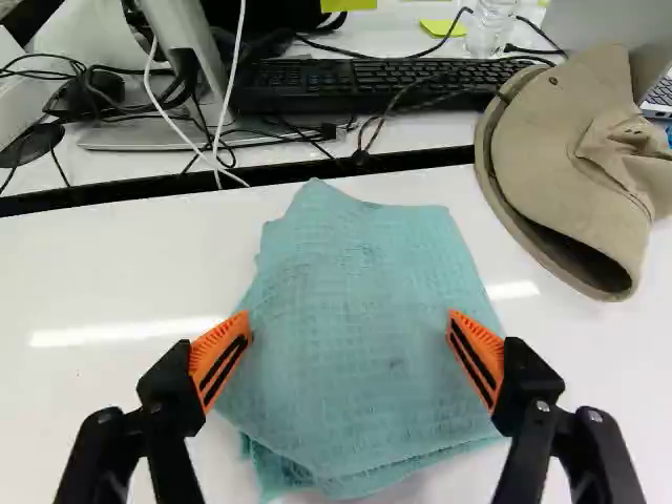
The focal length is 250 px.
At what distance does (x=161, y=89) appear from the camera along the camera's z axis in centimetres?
33.6

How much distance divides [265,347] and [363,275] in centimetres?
8.1

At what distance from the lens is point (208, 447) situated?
0.510 ft

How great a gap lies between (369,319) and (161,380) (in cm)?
11.1

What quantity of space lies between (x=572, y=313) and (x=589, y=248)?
0.070 m

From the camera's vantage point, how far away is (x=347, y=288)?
0.566 ft

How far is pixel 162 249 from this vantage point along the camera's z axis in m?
0.231

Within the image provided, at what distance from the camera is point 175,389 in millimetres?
103

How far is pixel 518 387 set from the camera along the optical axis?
0.108 m

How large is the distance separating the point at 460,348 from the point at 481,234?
0.423 ft

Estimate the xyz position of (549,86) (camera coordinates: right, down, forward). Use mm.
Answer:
(249, -213, 297)

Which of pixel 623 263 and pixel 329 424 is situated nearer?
pixel 329 424

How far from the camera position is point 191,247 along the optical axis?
0.232 metres

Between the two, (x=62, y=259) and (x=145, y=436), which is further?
(x=62, y=259)

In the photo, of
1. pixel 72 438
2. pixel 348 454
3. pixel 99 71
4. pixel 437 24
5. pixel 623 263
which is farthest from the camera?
pixel 437 24

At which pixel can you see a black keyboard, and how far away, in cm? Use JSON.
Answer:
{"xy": [369, 84], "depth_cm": 31.0}

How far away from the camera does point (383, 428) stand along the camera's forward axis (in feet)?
0.449

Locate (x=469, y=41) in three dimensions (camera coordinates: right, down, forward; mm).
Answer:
(203, -359, 400)
